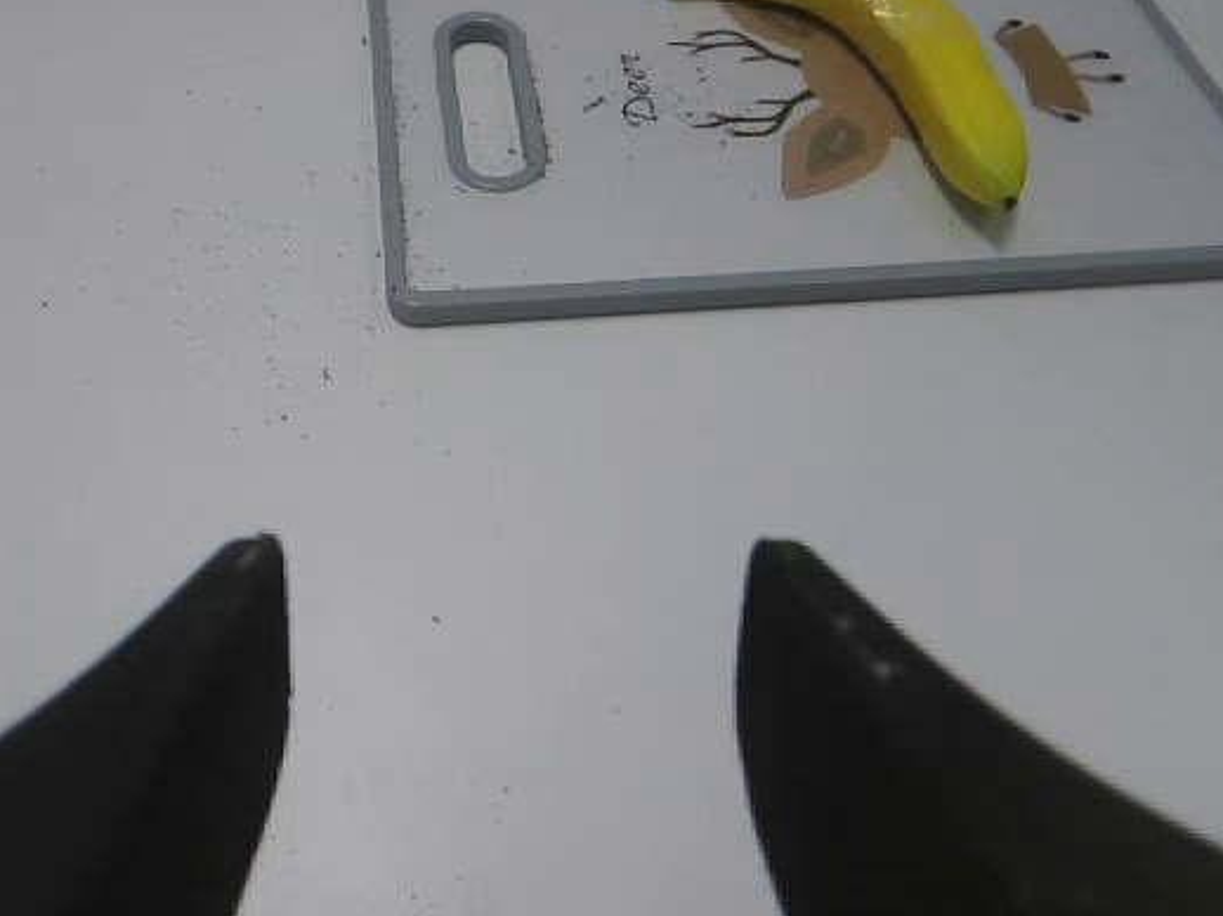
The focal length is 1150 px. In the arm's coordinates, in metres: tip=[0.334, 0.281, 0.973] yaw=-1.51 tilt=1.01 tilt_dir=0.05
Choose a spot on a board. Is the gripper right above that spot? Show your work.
Board: pixel (678, 249)
Spot straight below the gripper: below the image
Offset right in the image ≈ 0.071 m
Offset up in the image ≈ 0.240 m
Image right, in the arm's axes = (cos(yaw), sin(yaw)) = (cos(-1.51), sin(-1.51)) = (0.061, -0.998)
Image up, in the arm's axes = (-sin(yaw), cos(yaw)) = (0.998, 0.061)
Move = offset right × image right + offset up × image up = 0.071 × (0.061, -0.998) + 0.240 × (0.998, 0.061) = (0.244, -0.056) m
New position = tip + move = (0.334, 0.281) + (0.244, -0.056) = (0.578, 0.225) m
Distance to move = √(0.244² + (-0.056)²) = 0.250 m
Lined up (within 0.02 m)? 0.250 ≥ 0.02, so no
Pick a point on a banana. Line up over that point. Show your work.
Banana: pixel (905, 48)
Spot straight below the gripper: below the image
Offset right in the image ≈ 0.163 m
Offset up in the image ≈ 0.324 m
Image right, in the arm's axes = (cos(yaw), sin(yaw)) = (cos(-1.51), sin(-1.51)) = (0.061, -0.998)
Image up, in the arm's axes = (-sin(yaw), cos(yaw)) = (0.998, 0.061)
Move = offset right × image right + offset up × image up = 0.163 × (0.061, -0.998) + 0.324 × (0.998, 0.061) = (0.333, -0.143) m
New position = tip + move = (0.334, 0.281) + (0.333, -0.143) = (0.667, 0.138) m
Distance to move = √(0.333² + (-0.143)²) = 0.362 m
Lined up to begin with (within 0.02 m)? 0.362 ≥ 0.02, so no
